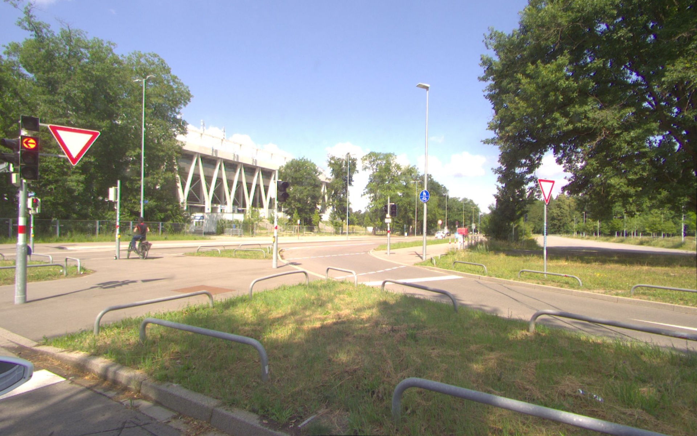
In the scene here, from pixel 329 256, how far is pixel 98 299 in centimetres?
1374

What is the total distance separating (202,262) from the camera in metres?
14.6

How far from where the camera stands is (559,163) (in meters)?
26.5

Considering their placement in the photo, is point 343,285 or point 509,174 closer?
point 343,285

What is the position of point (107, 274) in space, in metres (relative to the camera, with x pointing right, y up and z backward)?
(-7.18, -1.41, -10.58)

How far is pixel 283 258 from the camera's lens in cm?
1809

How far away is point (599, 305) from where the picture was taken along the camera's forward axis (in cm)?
783

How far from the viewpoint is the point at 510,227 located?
33737 mm

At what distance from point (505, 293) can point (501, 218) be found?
24786mm

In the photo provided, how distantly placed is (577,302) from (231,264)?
11.4m

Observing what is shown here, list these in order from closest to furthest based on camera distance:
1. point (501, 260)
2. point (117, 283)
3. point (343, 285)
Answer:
point (343, 285)
point (117, 283)
point (501, 260)

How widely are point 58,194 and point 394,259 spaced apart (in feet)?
123

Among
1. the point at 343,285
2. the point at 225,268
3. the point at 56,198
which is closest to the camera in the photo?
the point at 343,285

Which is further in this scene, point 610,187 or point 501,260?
point 501,260

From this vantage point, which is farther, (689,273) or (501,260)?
(501,260)

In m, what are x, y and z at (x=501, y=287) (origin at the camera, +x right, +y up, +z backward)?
(4.28, -1.71, -10.03)

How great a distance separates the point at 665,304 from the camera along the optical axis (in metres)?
7.60

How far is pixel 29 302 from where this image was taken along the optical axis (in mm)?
6835

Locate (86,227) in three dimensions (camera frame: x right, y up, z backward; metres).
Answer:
(-27.94, -0.34, -37.99)

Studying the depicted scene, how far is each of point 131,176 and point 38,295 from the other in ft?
137

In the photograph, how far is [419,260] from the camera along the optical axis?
60.3 ft

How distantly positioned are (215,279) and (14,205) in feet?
126

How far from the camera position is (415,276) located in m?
12.1
